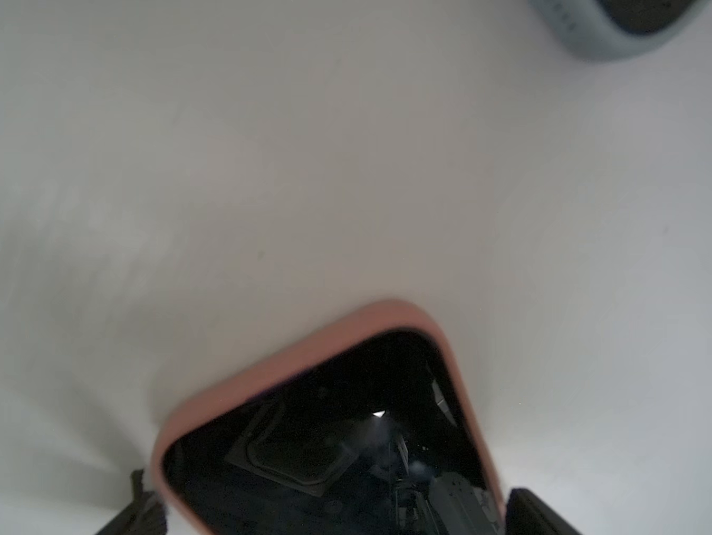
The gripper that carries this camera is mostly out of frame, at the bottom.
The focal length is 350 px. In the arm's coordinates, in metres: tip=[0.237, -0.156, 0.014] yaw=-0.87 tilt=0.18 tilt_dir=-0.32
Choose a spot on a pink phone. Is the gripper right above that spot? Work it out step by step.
Pink phone: pixel (322, 463)
Going straight down, the gripper lands at: (338, 512)
Offset right in the image ≈ -0.003 m
Offset up in the image ≈ 0.015 m
Image right, in the arm's axes = (cos(yaw), sin(yaw)) = (cos(-0.87), sin(-0.87)) = (0.645, -0.764)
Image up, in the arm's axes = (-sin(yaw), cos(yaw)) = (0.764, 0.645)
Move = offset right × image right + offset up × image up = -0.003 × (0.645, -0.764) + 0.015 × (0.764, 0.645) = (0.010, 0.012) m
Target = tip + move = (0.237, -0.156) + (0.010, 0.012) = (0.247, -0.144) m
Distance to move = √(0.010² + 0.012²) = 0.016 m
Lined up (within 0.02 m)? 0.016 < 0.02, so yes
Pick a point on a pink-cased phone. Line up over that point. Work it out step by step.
Pink-cased phone: pixel (389, 315)
Going straight down, the gripper lands at: (338, 512)
Offset right in the image ≈ 0.013 m
Offset up in the image ≈ 0.052 m
Image right, in the arm's axes = (cos(yaw), sin(yaw)) = (cos(-0.87), sin(-0.87)) = (0.645, -0.764)
Image up, in the arm's axes = (-sin(yaw), cos(yaw)) = (0.764, 0.645)
Move = offset right × image right + offset up × image up = 0.013 × (0.645, -0.764) + 0.052 × (0.764, 0.645) = (0.048, 0.024) m
Target = tip + move = (0.237, -0.156) + (0.048, 0.024) = (0.285, -0.132) m
Distance to move = √(0.048² + 0.024²) = 0.054 m
Lined up before moving (within 0.02 m)? 0.054 ≥ 0.02, so no
